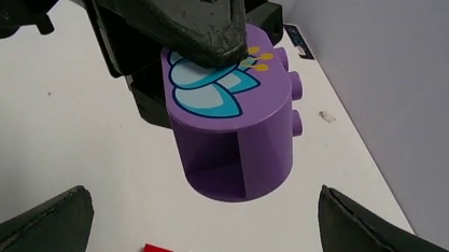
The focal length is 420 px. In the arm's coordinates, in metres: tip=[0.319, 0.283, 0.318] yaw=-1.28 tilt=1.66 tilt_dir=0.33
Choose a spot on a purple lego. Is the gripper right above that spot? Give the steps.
Purple lego: pixel (235, 120)
Going straight down, the gripper lands at: (204, 197)
Offset right in the image ≈ -0.005 m (measured in the arm's xy plane; from this camera angle, the point appears right of the landing spot)
Offset up in the image ≈ -0.003 m
Image right, in the arm's axes = (cos(yaw), sin(yaw)) = (cos(-1.28), sin(-1.28)) = (0.287, -0.958)
Image up, in the arm's axes = (-sin(yaw), cos(yaw)) = (0.958, 0.287)
Move = offset right * image right + offset up * image up = -0.005 * (0.287, -0.958) + (-0.003) * (0.958, 0.287) = (-0.004, 0.004) m
New position = tip + move = (0.319, 0.283) + (-0.004, 0.004) = (0.315, 0.287) m
Distance to move = sqrt((-0.004)^2 + 0.004^2) = 0.006 m
Lined up (within 0.02 m)? 0.006 < 0.02, so yes
